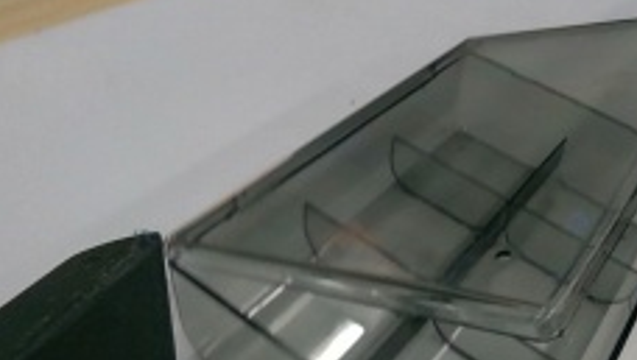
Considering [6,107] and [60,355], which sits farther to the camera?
[6,107]

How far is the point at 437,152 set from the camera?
30.3 cm

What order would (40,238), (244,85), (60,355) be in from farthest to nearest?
(244,85) → (40,238) → (60,355)

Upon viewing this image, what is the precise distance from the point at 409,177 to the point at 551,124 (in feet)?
0.238

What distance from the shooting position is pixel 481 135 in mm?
309

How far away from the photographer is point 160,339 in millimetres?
85

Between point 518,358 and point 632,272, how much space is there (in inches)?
2.98

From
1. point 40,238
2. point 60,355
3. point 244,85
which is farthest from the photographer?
point 244,85

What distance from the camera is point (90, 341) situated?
72 millimetres

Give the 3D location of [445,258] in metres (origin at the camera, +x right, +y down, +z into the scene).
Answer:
(0.055, 0.033, 0.252)

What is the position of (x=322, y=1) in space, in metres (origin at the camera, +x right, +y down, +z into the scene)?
(0.005, -0.122, 0.426)

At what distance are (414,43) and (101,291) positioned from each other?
34.5 cm

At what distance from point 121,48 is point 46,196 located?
0.395 ft

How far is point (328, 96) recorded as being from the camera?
0.341 metres

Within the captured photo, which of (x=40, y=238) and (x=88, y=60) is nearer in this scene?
(x=40, y=238)

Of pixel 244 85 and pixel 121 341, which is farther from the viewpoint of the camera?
pixel 244 85

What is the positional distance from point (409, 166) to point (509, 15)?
0.206m

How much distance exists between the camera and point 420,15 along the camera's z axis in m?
0.421

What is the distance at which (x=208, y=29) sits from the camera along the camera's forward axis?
1.262 feet

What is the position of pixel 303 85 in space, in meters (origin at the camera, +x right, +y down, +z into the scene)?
(-0.007, -0.053, 0.347)

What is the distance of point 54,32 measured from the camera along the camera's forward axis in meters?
0.372

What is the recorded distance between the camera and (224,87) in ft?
1.118
